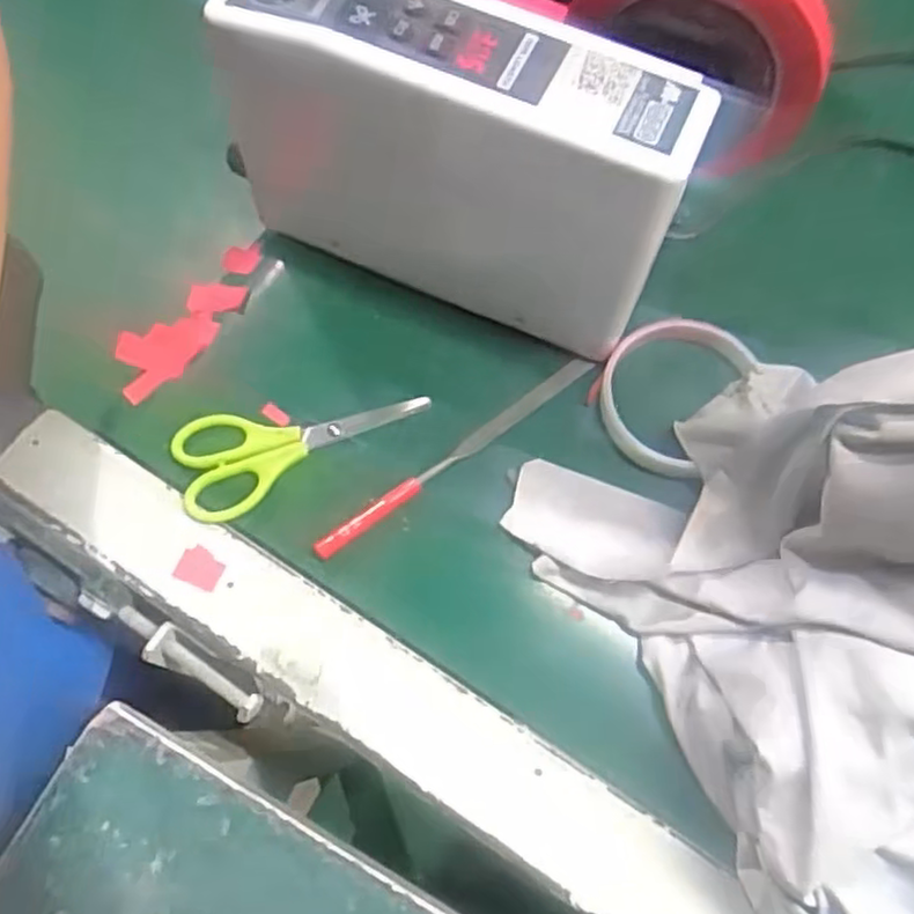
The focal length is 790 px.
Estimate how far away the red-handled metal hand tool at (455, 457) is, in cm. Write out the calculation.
Opposite edges: (317, 554), (589, 361)
Actual size across the view: about 16.9 cm
Size in the image = sqrt((589 - 317)^2 + (554 - 361)^2) = 334 px
Depth = focal length * actual size / size in the image = 790 * 16.9 / 334 = 40.0 cm
